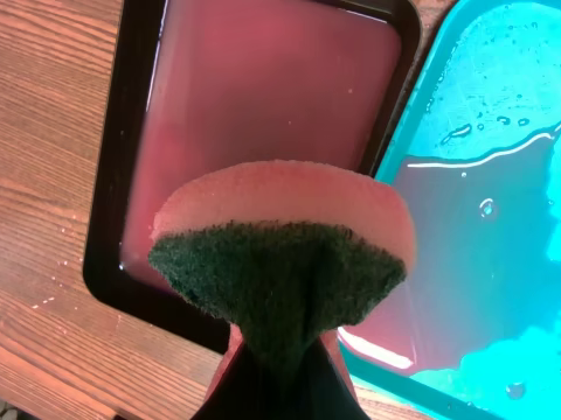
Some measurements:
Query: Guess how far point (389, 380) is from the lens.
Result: The camera is 12.0 in from point (389, 380).
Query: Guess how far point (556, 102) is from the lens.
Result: The camera is 9.3 in from point (556, 102).
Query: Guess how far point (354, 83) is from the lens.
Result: The camera is 10.3 in from point (354, 83).
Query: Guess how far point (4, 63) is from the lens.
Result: The camera is 12.8 in from point (4, 63).
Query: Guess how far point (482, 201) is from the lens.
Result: The camera is 10.2 in from point (482, 201).
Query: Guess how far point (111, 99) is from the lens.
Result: The camera is 10.5 in from point (111, 99).
